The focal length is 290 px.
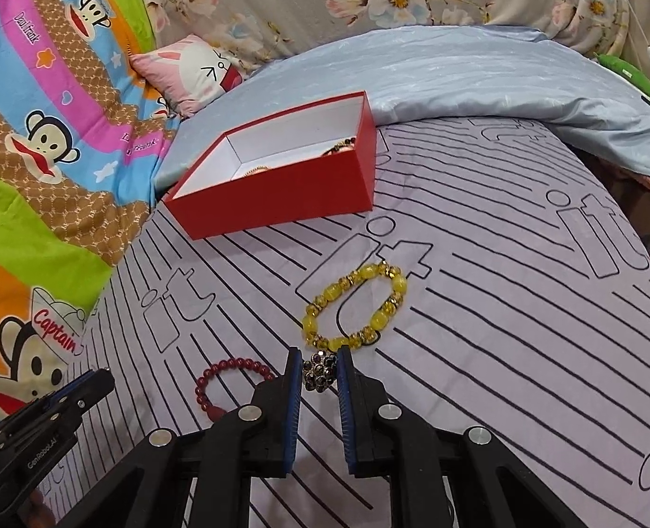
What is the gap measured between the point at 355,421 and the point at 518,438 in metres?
0.116

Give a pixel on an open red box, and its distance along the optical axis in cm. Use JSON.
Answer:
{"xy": [281, 199], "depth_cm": 27.6}

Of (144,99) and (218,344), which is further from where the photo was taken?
(144,99)

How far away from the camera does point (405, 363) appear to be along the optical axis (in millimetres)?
168

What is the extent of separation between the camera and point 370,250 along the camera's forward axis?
23.8 centimetres

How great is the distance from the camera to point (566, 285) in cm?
15.5

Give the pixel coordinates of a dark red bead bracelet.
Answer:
[229,383]

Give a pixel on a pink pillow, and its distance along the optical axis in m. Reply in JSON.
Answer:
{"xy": [196, 71], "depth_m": 0.791}

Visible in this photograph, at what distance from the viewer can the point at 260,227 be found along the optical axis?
0.312m

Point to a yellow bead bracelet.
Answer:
(356, 305)

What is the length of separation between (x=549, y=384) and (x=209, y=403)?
0.230m

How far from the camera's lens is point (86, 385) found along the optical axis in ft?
0.447

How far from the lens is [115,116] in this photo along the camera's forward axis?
1.951 feet

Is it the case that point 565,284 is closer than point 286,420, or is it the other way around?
point 286,420

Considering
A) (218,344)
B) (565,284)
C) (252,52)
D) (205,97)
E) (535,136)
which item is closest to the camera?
(565,284)

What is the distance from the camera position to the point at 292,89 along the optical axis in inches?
22.91

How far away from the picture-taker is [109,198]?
1.515ft

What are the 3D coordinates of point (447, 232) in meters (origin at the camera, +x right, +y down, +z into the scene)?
(0.099, -0.026, 0.224)

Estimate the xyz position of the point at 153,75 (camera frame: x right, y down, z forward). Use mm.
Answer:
(-581, -662, 725)

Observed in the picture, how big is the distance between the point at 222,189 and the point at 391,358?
0.722 feet

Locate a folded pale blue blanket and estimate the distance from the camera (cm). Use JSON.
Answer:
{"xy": [484, 76], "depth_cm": 38.3}

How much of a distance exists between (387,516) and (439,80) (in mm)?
555
